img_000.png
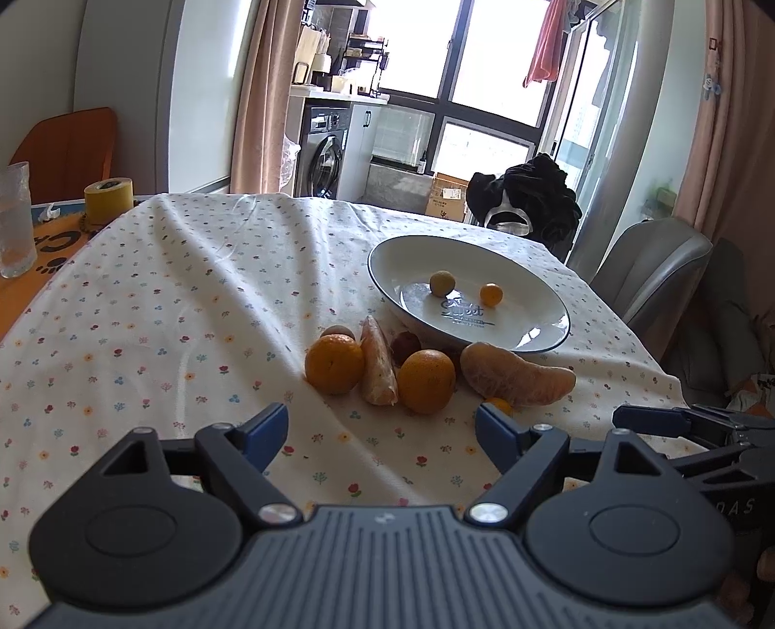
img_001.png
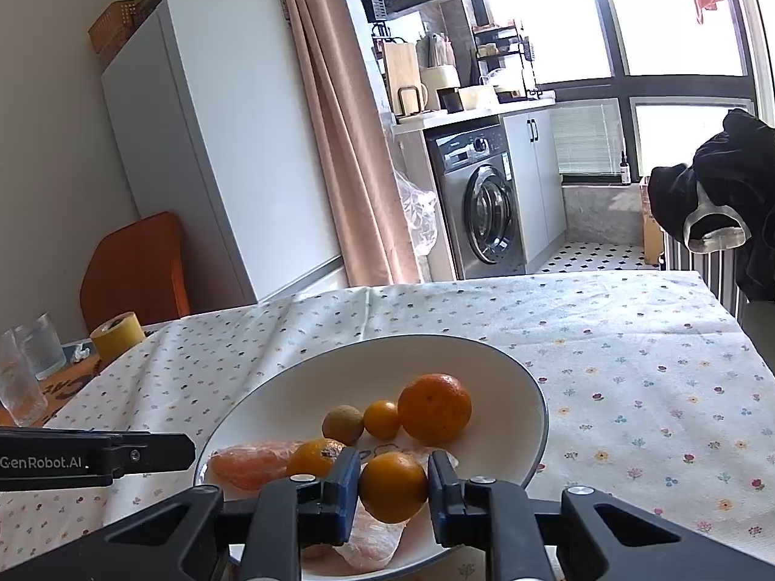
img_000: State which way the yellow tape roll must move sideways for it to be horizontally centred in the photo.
right

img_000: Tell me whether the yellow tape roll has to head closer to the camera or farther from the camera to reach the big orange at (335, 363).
closer

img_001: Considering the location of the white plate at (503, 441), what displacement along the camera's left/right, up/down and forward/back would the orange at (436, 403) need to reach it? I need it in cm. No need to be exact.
4 centimetres to the right, 2 centimetres down and 2 centimetres back

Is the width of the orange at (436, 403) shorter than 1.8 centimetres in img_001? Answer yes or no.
no

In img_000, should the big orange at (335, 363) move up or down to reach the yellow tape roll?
up

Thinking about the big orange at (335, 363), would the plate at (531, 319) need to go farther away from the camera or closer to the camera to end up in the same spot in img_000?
closer

